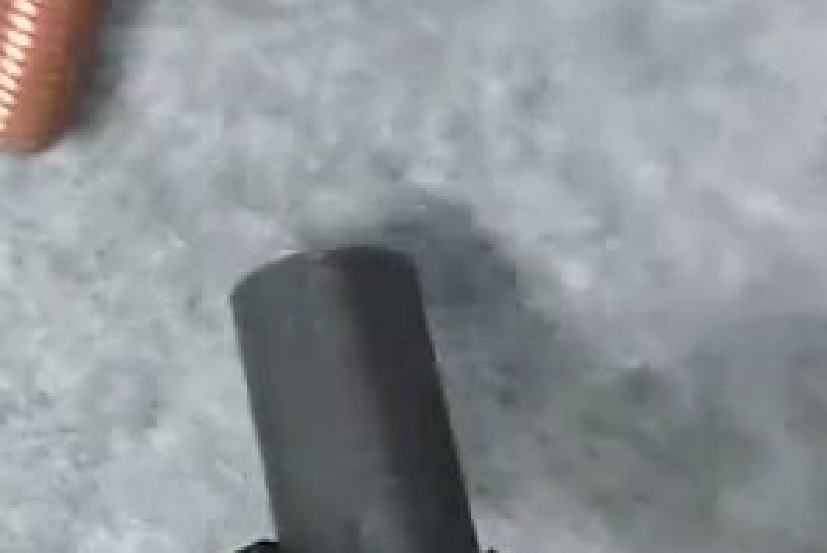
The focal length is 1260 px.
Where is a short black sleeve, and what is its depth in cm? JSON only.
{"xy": [351, 442], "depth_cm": 11.3}
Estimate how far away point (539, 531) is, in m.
0.14
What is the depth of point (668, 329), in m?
0.13
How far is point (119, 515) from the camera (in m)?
0.15
